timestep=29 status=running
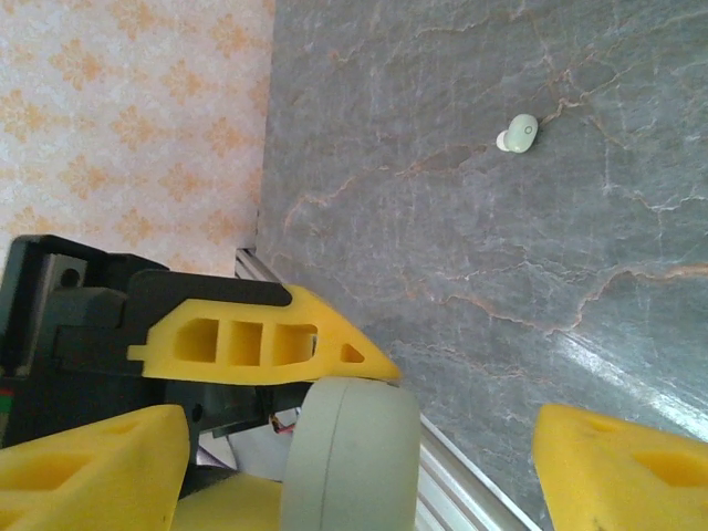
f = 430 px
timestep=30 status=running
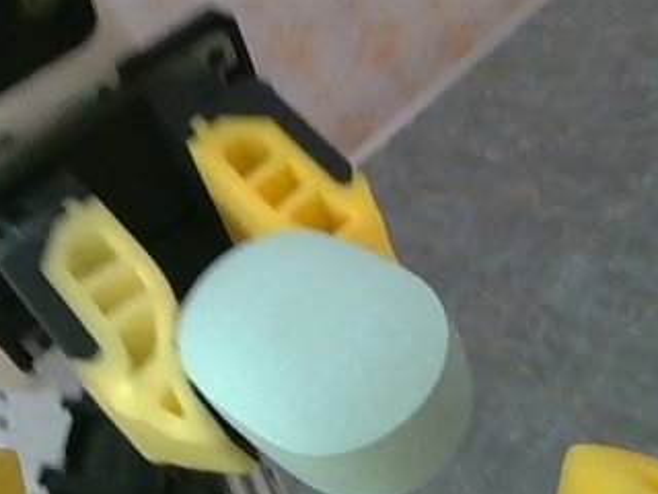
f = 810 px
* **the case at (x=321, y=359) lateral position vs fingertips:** Right 0.5 centimetres
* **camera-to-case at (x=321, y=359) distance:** 13.9 centimetres
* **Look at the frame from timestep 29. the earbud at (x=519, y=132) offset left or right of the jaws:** Right 9.0 centimetres
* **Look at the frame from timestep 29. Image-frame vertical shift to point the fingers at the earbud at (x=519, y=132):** Up
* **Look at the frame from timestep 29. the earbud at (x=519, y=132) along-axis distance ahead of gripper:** 18.2 centimetres
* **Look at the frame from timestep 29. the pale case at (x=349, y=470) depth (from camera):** 8.4 centimetres
